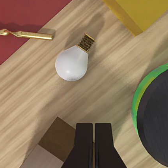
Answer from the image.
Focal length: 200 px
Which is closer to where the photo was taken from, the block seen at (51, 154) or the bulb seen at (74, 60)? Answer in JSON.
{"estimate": "block"}
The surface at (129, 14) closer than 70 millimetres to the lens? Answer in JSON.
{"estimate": false}
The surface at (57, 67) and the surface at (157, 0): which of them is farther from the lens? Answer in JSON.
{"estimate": "surface at (57, 67)"}
